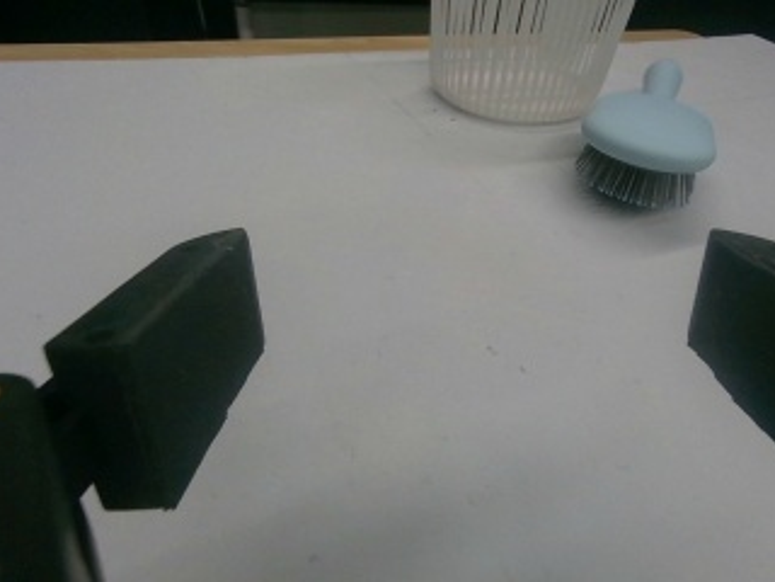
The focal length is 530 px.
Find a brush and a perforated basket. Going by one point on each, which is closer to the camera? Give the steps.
Brush: at (647, 151), depth ≈ 26.0 cm
Perforated basket: at (524, 52), depth ≈ 32.5 cm
Compare the depths: 26.0 < 32.5
Closer to the camera: brush
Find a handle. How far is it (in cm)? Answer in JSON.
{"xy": [662, 78], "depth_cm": 32.4}
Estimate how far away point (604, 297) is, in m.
0.236
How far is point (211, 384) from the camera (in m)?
0.079
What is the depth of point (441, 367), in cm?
19.2
